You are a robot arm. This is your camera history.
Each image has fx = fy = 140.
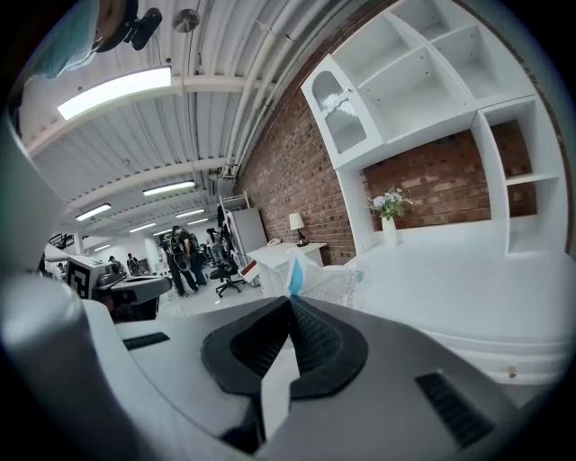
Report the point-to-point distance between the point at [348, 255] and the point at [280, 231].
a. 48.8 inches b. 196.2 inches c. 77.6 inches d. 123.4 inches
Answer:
a
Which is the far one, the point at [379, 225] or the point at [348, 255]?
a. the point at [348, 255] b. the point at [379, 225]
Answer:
a
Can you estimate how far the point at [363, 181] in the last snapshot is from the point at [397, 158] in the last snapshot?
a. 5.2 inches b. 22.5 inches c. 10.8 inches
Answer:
c
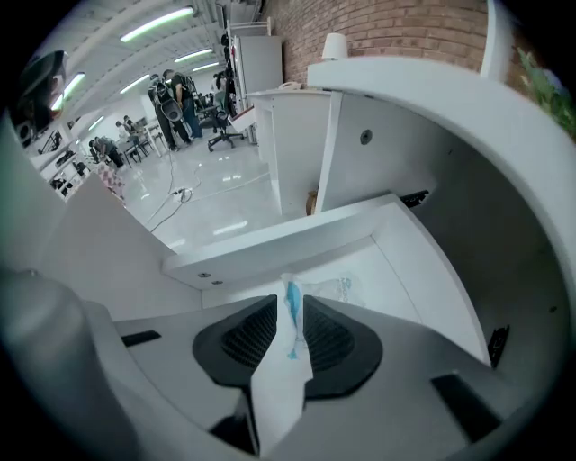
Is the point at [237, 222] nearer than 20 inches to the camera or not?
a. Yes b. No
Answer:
b
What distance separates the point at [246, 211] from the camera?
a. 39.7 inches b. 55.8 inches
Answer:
a
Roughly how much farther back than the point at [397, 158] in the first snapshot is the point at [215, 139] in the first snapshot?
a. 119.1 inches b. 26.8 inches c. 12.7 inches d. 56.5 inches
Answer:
d
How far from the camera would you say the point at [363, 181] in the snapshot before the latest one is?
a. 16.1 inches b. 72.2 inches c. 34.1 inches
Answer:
c
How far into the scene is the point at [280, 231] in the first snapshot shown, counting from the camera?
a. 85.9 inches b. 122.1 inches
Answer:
a
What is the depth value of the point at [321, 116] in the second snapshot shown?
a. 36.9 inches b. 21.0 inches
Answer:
b
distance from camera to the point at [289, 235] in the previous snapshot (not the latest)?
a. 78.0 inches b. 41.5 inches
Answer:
a
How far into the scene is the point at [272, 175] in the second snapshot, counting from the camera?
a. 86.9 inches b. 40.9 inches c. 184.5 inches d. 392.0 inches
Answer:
b
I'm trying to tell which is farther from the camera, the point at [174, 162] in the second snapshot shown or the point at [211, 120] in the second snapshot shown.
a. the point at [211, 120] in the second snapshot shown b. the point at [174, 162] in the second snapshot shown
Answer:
b
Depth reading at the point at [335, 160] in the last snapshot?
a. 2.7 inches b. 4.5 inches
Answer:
b
